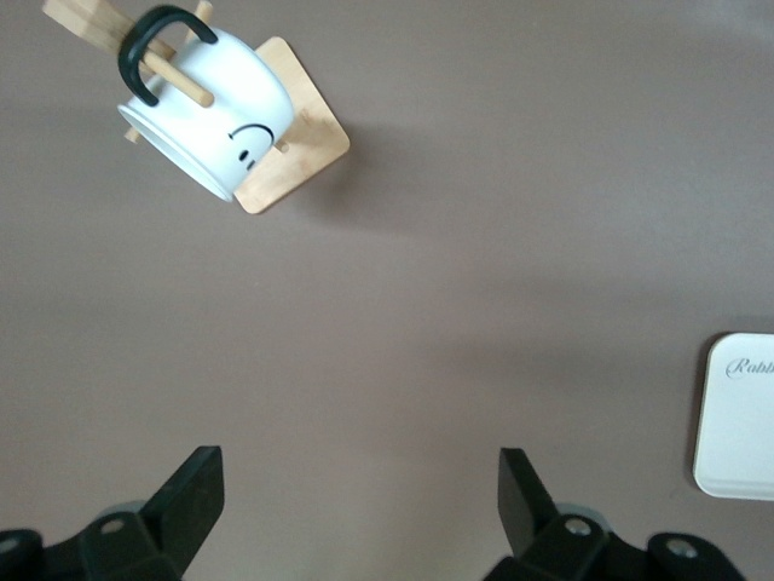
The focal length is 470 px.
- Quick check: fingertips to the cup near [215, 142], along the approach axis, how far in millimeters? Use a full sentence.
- Depth-wise, along the approach, the cup lies in front of the fingers by 157 mm.
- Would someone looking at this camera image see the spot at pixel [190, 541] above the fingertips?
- No.
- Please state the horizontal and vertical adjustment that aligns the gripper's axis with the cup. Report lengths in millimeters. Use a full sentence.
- The in-plane displacement between the gripper axis and the cup amounts to 105 mm to the left and 150 mm up.
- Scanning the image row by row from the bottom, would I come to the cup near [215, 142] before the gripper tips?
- No.
